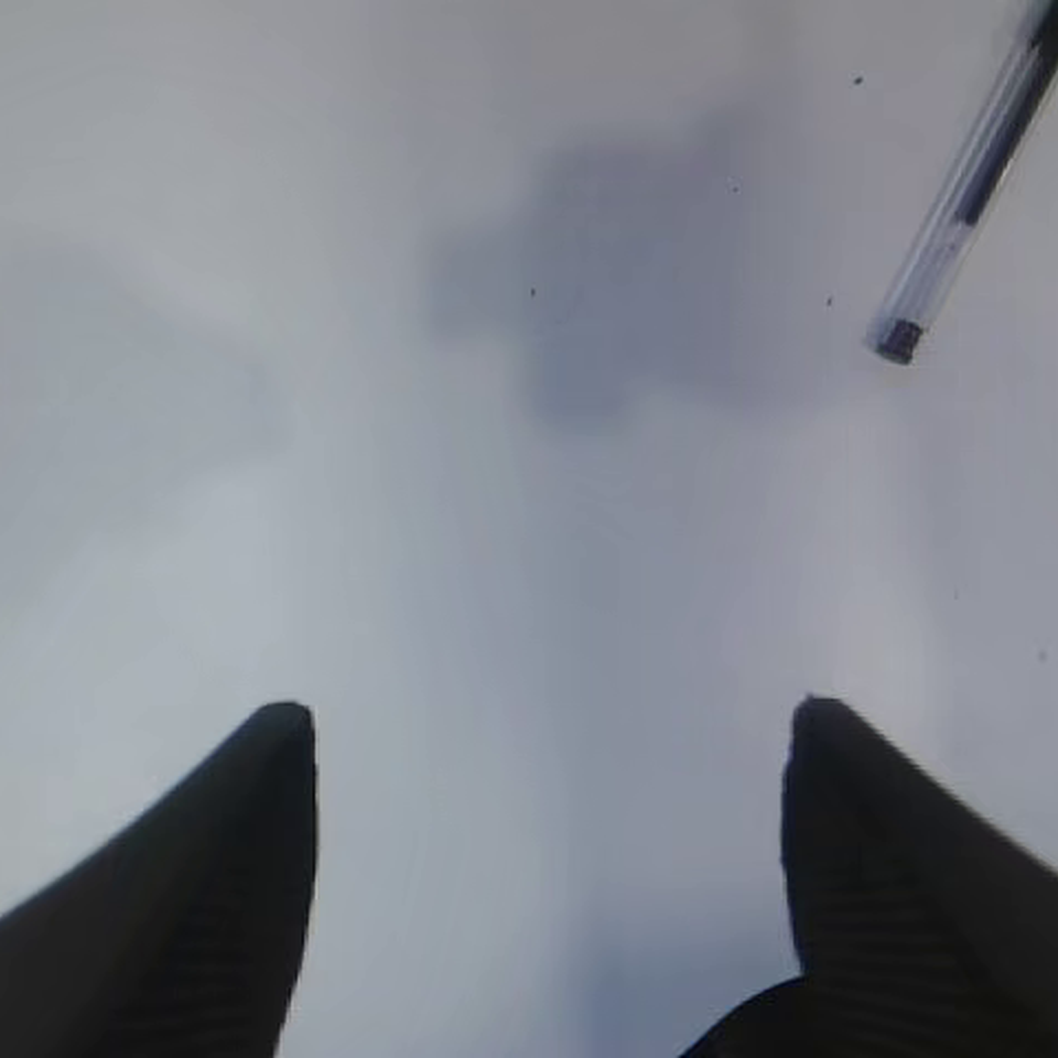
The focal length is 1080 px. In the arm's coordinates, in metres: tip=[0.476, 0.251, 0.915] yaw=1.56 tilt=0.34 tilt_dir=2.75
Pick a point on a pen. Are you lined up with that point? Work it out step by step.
Pen: pixel (1039, 60)
Spot straight below the gripper: (465, 594)
Gap right in the image ~ 0.138 m
Gap up in the image ~ 0.130 m
Image right, in the arm's axes = (cos(yaw), sin(yaw)) = (cos(1.56), sin(1.56)) = (0.011, 1.000)
Image up, in the arm's axes = (-sin(yaw), cos(yaw)) = (-1.000, 0.011)
Move = gap right * image right + gap up * image up = 0.138 * (0.011, 1.000) + 0.130 * (-1.000, 0.011) = (-0.128, 0.139) m
Target = tip + move = (0.476, 0.251) + (-0.128, 0.139) = (0.348, 0.390) m
Length of the move = sqrt((-0.128)**2 + 0.139**2) = 0.189 m
Lined up (within 0.02 m)? 0.189 >= 0.02, so no
